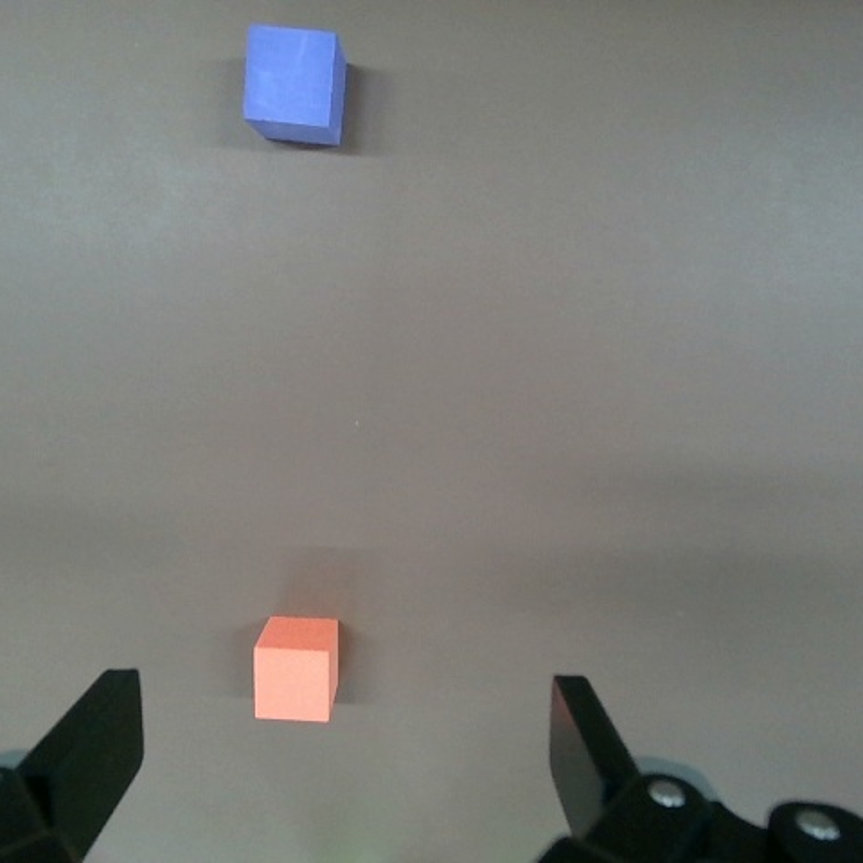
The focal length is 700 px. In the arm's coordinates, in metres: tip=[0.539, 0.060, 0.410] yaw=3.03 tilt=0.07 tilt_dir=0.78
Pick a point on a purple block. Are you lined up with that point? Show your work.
Purple block: pixel (295, 81)
Where the gripper would land: (403, 421)
Gap right in the picture ≈ -0.069 m
Gap up in the picture ≈ 0.241 m
Picture right, in the arm's axes = (cos(yaw), sin(yaw)) = (cos(3.03), sin(3.03)) = (-0.994, 0.111)
Picture up, in the arm's axes = (-sin(yaw), cos(yaw)) = (-0.111, -0.994)
Move = gap right × picture right + gap up × picture up = -0.069 × (-0.994, 0.111) + 0.241 × (-0.111, -0.994) = (0.042, -0.247) m
New position = tip + move = (0.539, 0.060) + (0.042, -0.247) = (0.581, -0.187) m
Length of the move = √(0.042² + (-0.247)²) = 0.251 m
Lined up (within 0.02 m)? 0.251 ≥ 0.02, so no
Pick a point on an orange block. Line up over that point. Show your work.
Orange block: pixel (299, 671)
Where the gripper would land: (403, 421)
Gap right in the picture ≈ -0.083 m
Gap up in the picture ≈ -0.193 m
Picture right, in the arm's axes = (cos(yaw), sin(yaw)) = (cos(3.03), sin(3.03)) = (-0.994, 0.111)
Picture up, in the arm's axes = (-sin(yaw), cos(yaw)) = (-0.111, -0.994)
Move = gap right × picture right + gap up × picture up = -0.083 × (-0.994, 0.111) + (-0.193) × (-0.111, -0.994) = (0.104, 0.183) m
New position = tip + move = (0.539, 0.060) + (0.104, 0.183) = (0.643, 0.243) m
Length of the move = √(0.104² + 0.183²) = 0.210 m
Lined up already (within 0.02 m)? 0.210 ≥ 0.02, so no
